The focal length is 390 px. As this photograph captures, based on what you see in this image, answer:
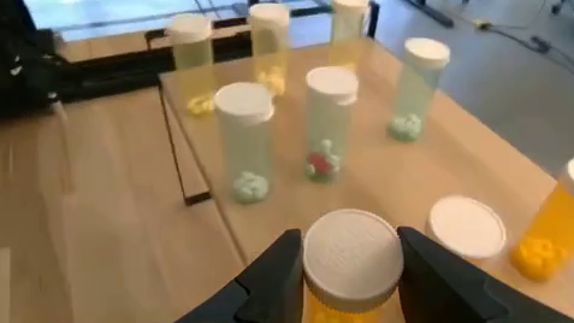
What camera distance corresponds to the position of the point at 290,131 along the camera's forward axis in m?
0.260

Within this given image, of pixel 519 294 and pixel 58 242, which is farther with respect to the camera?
pixel 58 242

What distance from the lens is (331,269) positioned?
9.4 centimetres

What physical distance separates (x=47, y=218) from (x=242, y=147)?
0.977ft

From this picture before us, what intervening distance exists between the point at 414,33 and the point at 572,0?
1.392 m

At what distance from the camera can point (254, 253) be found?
0.190 m

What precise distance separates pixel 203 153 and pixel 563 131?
223.2cm

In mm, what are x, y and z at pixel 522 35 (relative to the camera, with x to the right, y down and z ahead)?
(1714, -914, 2727)

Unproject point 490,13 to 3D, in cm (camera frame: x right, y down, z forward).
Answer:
(160.5, -116.2, 298.7)

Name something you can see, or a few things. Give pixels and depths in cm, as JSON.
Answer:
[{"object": "orange bottle", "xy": [338, 322], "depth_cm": 10.0}, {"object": "white cap", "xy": [350, 256], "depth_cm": 9.7}]

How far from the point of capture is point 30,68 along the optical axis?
50.7cm

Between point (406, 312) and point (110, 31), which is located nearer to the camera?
point (406, 312)

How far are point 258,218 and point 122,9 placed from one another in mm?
3021

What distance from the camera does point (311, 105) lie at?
0.200 meters

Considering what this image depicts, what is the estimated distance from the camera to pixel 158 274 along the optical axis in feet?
1.133

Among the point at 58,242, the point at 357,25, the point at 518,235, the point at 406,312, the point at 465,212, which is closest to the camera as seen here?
the point at 406,312

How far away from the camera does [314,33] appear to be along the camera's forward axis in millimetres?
2516

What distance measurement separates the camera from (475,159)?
0.801 feet
